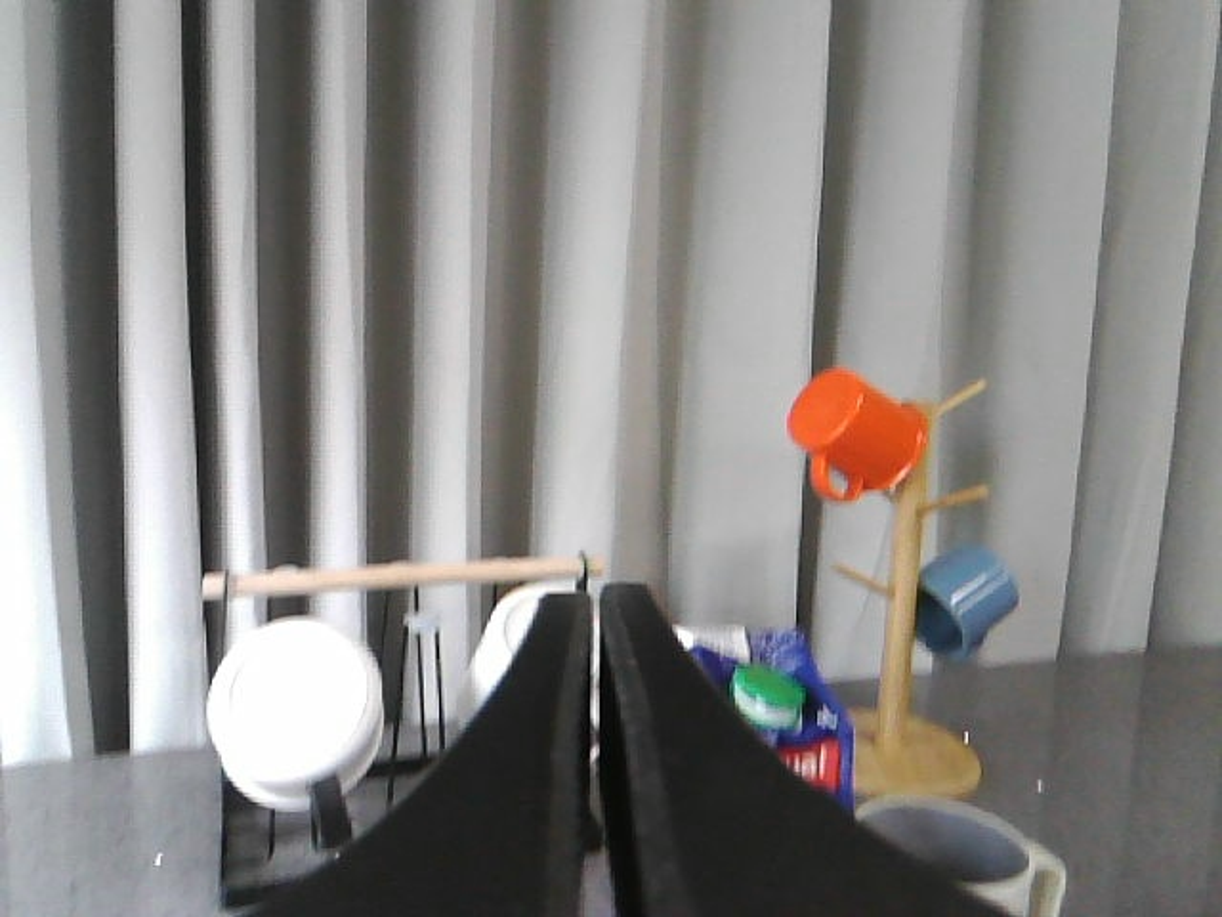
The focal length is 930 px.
The cup at <860, 434> appears at a camera distance of 63.3 cm.
The width of the cup at <860, 434> is 9.1 cm.
